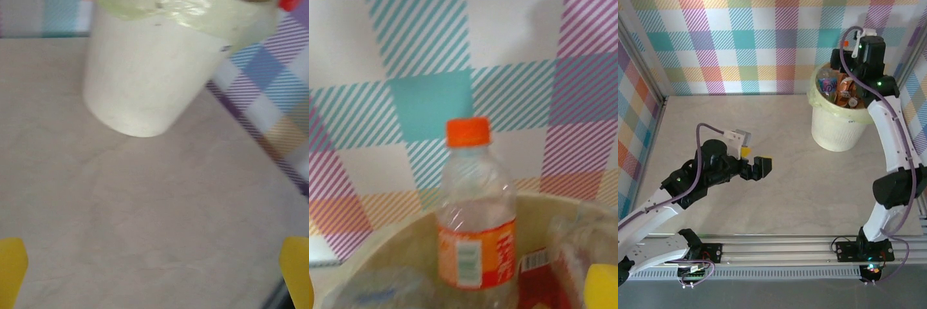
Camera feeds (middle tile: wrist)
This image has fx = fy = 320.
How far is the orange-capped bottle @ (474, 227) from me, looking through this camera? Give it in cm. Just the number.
20.3
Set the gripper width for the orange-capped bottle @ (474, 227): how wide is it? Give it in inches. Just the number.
2.1
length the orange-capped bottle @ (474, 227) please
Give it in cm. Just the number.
12.2
